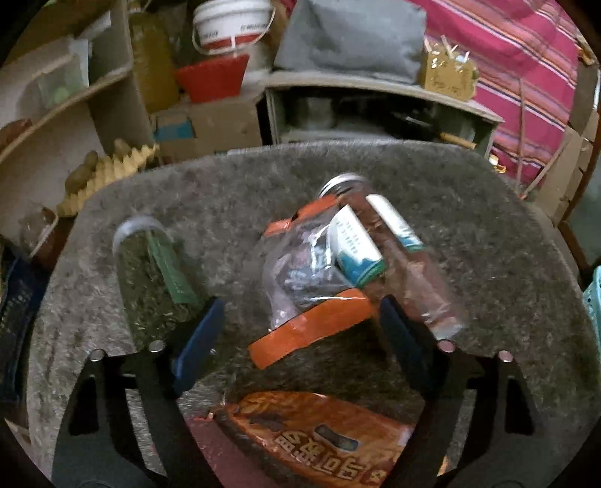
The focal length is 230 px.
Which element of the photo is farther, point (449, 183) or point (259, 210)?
point (449, 183)

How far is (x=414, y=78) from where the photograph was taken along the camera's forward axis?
0.52 metres

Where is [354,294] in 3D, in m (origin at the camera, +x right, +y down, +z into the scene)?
(0.027, 0.027, 0.111)

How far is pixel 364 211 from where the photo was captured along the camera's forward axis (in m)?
0.15

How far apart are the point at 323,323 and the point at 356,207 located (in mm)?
85

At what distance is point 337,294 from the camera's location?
115 millimetres

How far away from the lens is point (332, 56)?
1.840ft

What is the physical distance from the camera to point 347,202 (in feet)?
0.55

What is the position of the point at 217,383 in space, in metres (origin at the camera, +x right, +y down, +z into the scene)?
(-0.056, 0.097, 0.127)

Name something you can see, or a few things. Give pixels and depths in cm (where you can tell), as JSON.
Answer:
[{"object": "grey shaggy table cover", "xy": [470, 233], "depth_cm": 20.1}, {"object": "orange snack packet", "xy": [327, 439]}, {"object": "green-filled bottle", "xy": [150, 278], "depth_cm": 12.7}]

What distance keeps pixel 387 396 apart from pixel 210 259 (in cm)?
17.8

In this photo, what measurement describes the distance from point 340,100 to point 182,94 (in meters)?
0.59

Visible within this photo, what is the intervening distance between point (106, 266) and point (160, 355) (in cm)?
20.9

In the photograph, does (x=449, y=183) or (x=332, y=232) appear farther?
(x=449, y=183)

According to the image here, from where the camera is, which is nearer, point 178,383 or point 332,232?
point 178,383

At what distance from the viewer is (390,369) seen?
128 millimetres

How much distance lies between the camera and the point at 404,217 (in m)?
0.22

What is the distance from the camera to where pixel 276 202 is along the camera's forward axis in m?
0.24
